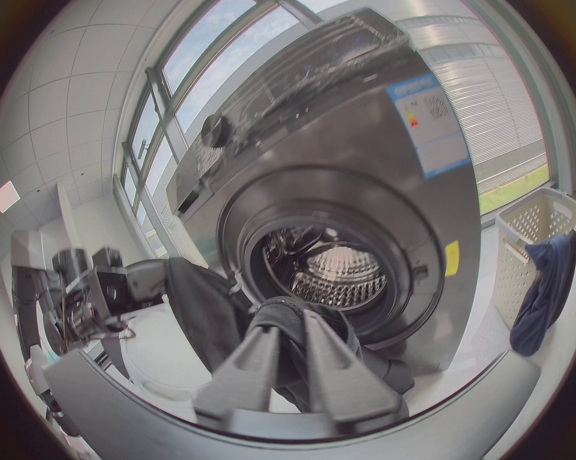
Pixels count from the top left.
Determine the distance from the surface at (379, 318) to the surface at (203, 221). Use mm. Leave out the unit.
424

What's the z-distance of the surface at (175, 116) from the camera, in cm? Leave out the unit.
118.9

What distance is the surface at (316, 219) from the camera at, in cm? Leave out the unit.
21.8

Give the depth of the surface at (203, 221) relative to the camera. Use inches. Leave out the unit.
13.0

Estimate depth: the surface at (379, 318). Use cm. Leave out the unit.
24.8

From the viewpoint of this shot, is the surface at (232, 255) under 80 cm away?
yes

